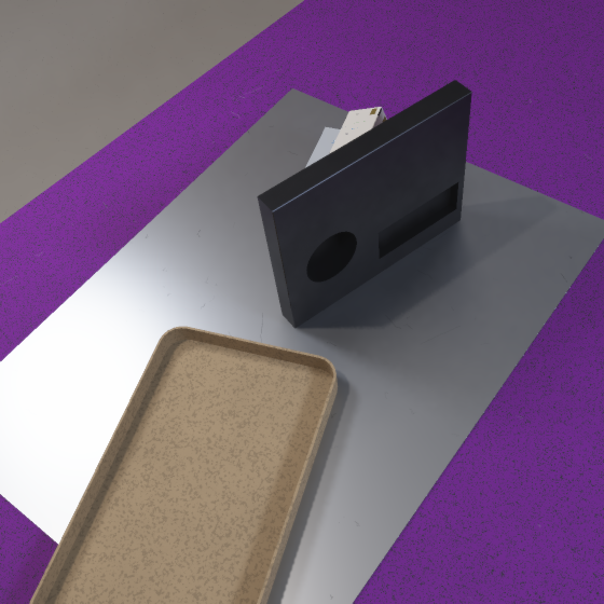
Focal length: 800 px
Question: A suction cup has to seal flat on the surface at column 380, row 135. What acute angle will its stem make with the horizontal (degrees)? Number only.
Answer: 90

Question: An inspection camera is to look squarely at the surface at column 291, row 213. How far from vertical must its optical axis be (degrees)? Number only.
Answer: 90

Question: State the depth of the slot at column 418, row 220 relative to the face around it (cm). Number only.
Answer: 0.9

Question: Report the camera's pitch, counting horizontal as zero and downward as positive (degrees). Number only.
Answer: 54

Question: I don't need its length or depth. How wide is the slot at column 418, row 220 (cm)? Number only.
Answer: 3.7

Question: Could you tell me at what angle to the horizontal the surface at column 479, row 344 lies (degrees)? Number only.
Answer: 0

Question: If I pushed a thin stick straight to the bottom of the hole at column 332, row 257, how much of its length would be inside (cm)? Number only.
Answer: 1.9

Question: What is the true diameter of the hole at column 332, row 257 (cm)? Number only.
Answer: 5.4

